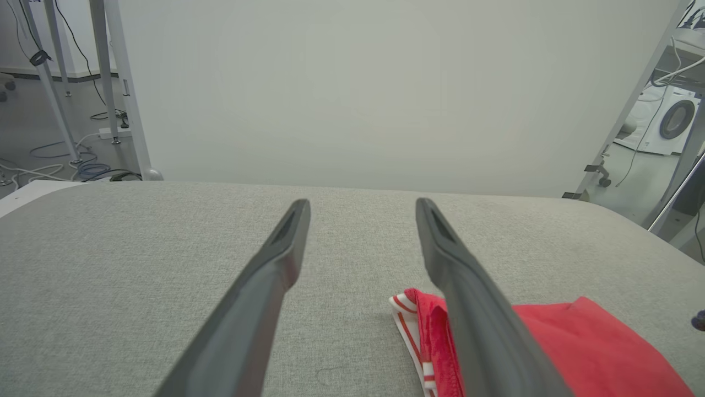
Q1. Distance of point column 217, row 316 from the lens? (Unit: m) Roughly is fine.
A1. 0.06 meters

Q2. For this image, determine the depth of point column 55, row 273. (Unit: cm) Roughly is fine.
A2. 24 centimeters

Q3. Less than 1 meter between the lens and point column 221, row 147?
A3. Yes

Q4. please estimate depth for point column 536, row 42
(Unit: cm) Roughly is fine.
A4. 58 centimeters

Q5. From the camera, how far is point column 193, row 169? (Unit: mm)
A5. 681 millimeters

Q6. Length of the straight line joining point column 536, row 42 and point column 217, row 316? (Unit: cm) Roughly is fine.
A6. 76 centimeters

